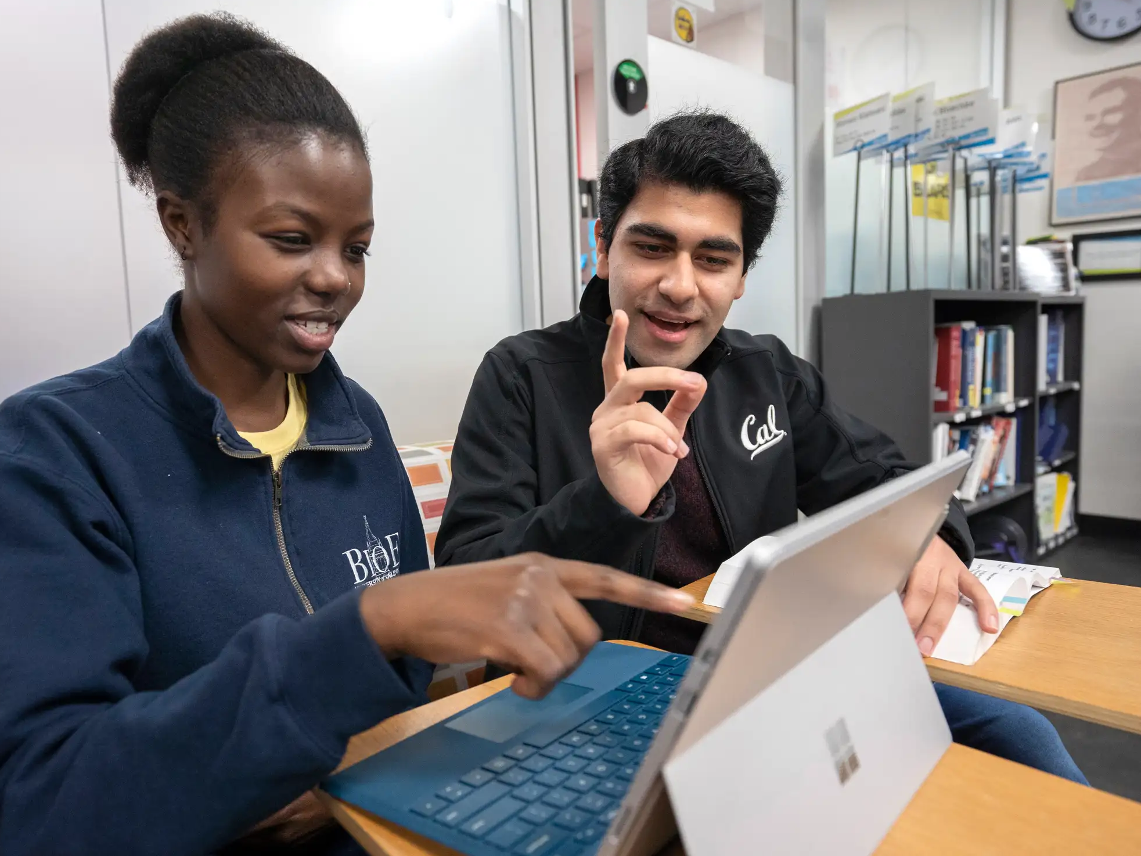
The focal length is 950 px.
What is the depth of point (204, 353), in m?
0.66
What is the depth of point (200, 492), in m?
0.61
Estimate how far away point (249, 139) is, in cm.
60.5
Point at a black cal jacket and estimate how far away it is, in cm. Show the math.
Position in the image: (733, 452)
Opposite edges: (454, 459), (953, 502)
Apparent size = sqrt((953 - 454)^2 + (502 - 459)^2) = 501 px
Physical size: about 46.8 cm
Distance from the camera = focal length * physical size / apparent size = 950 * 46.8 / 501 = 88.7 cm
